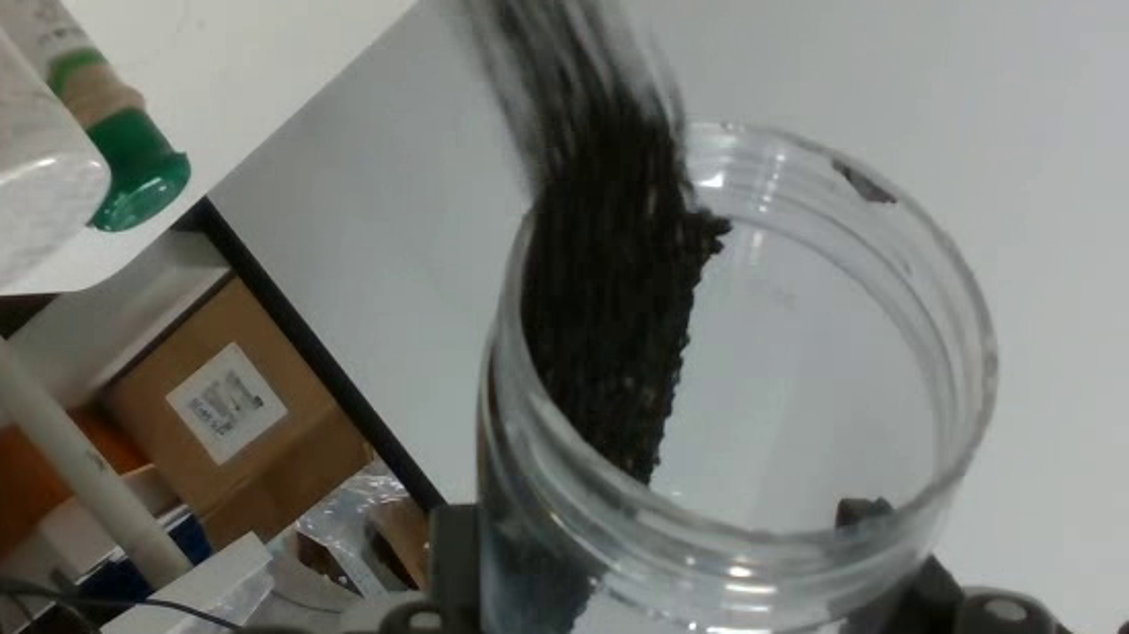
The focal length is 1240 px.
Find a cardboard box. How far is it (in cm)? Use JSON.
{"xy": [222, 405], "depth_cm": 131.7}
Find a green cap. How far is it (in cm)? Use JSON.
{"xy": [150, 173], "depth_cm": 38.8}
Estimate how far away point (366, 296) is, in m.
1.09
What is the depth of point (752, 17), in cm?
86.8
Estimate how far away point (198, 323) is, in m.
1.31
